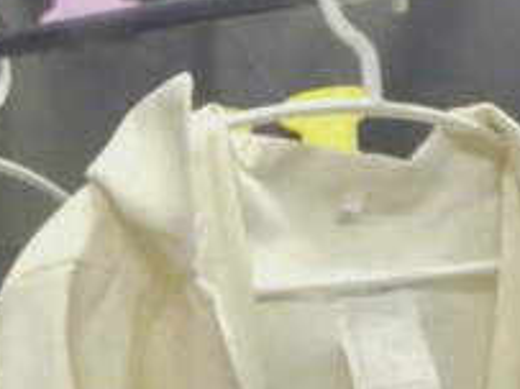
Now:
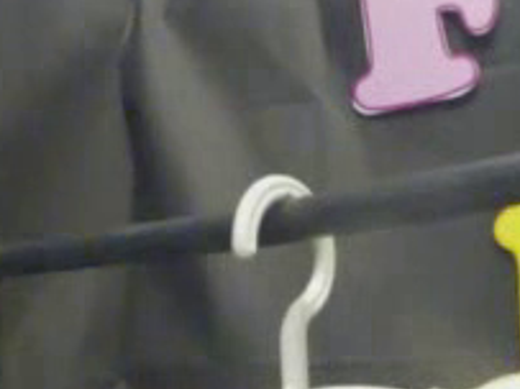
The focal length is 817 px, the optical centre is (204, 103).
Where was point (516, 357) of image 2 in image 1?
hidden
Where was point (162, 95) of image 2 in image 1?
out of view
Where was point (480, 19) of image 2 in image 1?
out of view
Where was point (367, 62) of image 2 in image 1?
out of view
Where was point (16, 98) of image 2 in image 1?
out of view
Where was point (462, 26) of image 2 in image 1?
out of view
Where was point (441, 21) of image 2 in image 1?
out of view
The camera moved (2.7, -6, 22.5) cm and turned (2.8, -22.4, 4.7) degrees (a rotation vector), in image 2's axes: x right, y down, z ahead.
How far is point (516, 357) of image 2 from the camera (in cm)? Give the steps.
In image 1: hidden, so can't triangulate
Estimated depth ~ 83.3 cm
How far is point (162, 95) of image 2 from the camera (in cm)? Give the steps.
In image 1: out of view, so can't triangulate
Estimated depth ~ 124.5 cm
